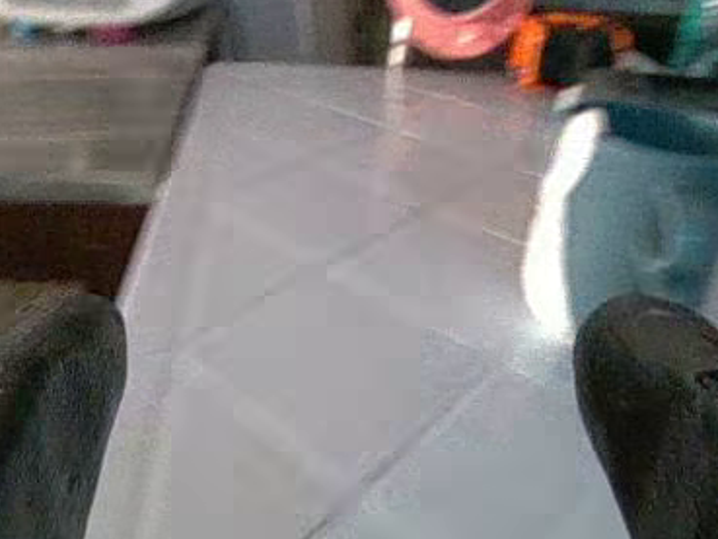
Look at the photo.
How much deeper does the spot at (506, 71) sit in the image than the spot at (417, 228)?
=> approx. 34.9 cm
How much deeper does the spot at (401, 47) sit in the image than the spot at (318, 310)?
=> approx. 44.4 cm
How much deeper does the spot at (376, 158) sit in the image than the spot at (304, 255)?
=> approx. 14.6 cm
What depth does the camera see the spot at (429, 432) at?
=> approx. 28.3 cm
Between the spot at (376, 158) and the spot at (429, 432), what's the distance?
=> approx. 30.0 cm
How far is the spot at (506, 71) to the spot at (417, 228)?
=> approx. 40.6 cm
